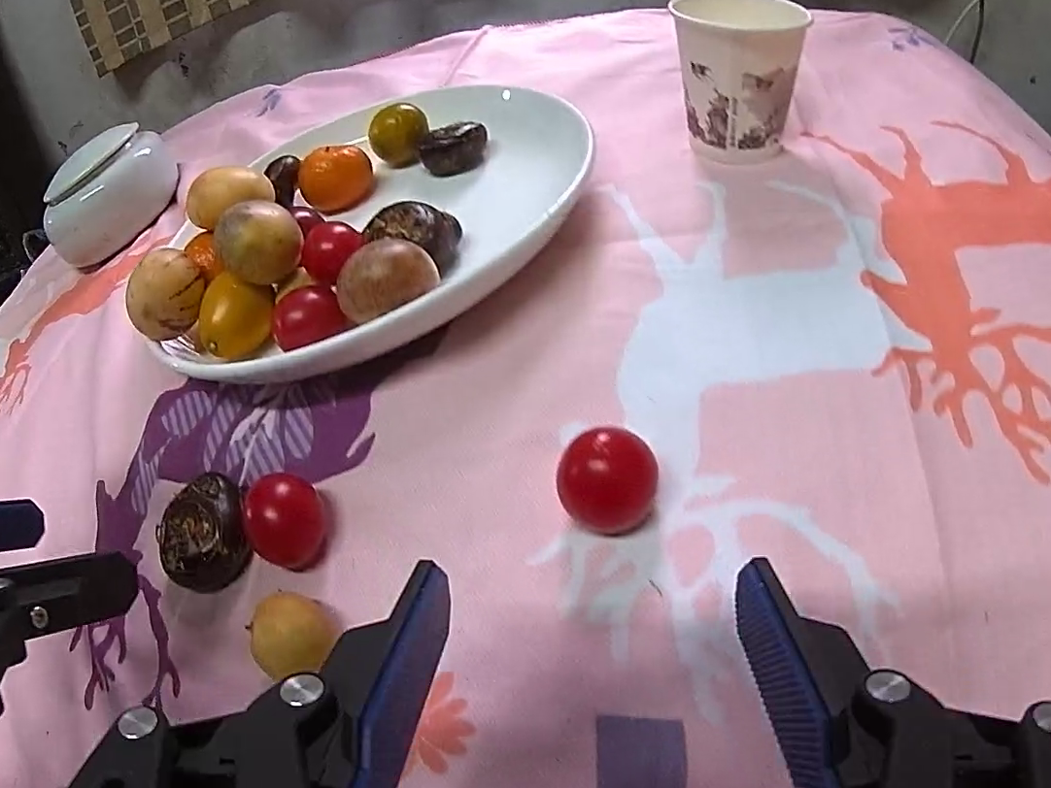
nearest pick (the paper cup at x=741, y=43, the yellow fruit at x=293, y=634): yellow fruit
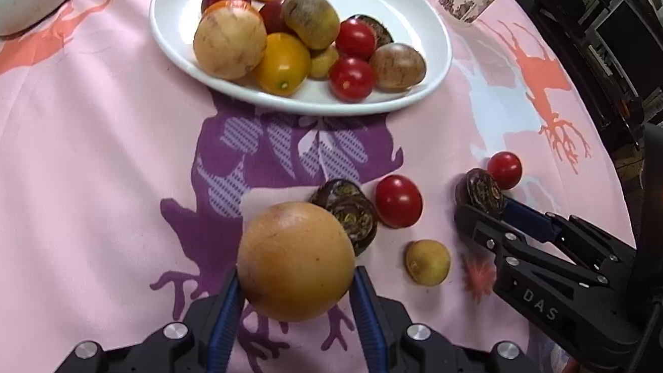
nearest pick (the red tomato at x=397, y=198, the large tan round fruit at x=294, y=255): large tan round fruit
